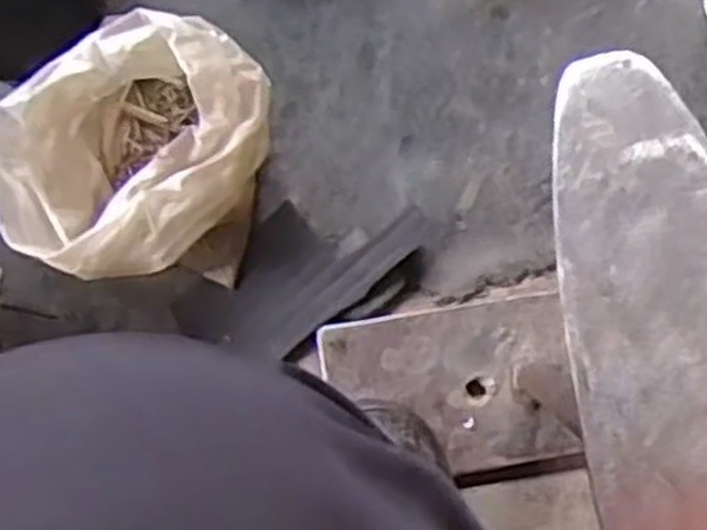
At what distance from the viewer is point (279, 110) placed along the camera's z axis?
0.585 m

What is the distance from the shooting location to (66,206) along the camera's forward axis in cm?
54.6

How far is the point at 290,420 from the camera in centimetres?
20.4

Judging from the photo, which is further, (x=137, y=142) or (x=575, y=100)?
(x=137, y=142)

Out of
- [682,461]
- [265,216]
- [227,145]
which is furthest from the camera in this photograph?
[265,216]

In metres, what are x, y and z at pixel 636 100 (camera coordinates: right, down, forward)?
(0.073, -0.042, 0.253)

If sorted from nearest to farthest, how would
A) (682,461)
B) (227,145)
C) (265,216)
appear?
1. (682,461)
2. (227,145)
3. (265,216)

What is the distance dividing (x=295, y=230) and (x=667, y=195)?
0.355 meters

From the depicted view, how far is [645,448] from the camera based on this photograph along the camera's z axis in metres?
0.235

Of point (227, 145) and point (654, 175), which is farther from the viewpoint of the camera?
point (227, 145)

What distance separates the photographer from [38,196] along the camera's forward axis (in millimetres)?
530

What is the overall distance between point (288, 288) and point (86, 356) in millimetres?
374

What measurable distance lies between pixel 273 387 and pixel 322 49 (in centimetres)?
41.0

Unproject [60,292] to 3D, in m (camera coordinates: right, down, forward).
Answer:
(-0.176, 0.017, 0.601)

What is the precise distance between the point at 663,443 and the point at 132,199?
1.180 feet

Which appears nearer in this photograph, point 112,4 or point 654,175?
point 654,175

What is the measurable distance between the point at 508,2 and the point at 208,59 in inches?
7.53

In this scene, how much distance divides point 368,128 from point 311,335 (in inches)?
5.02

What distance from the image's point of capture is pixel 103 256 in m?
0.535

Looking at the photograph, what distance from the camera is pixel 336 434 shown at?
20.5 centimetres

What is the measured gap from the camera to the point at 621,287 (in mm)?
241

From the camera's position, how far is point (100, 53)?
501mm

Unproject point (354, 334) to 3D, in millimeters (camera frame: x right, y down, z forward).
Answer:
(0, 41, 575)
